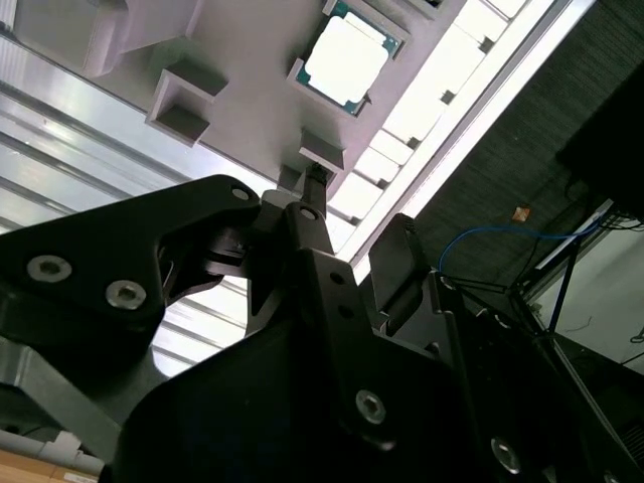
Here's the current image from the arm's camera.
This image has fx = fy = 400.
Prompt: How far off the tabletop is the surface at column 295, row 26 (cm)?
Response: 0.0

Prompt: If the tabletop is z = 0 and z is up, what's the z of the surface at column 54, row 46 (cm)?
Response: 14.1

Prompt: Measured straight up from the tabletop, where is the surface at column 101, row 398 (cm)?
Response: 25.0

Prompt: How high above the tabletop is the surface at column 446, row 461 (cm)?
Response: 24.9

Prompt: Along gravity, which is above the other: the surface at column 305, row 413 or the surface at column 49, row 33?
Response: surface at column 305, row 413

